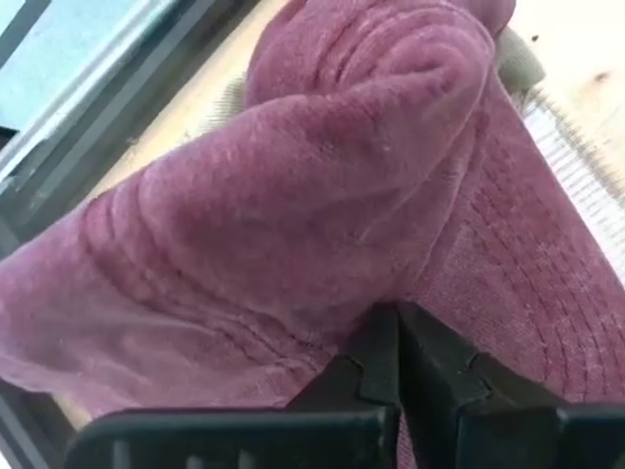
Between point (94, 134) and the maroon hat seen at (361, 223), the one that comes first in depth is the maroon hat seen at (361, 223).
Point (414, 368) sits 8 cm from the camera.
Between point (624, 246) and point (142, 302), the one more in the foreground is point (142, 302).
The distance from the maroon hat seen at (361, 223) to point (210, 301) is 4 cm.
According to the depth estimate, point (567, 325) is 10 cm from the camera.
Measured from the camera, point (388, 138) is 9 cm away.
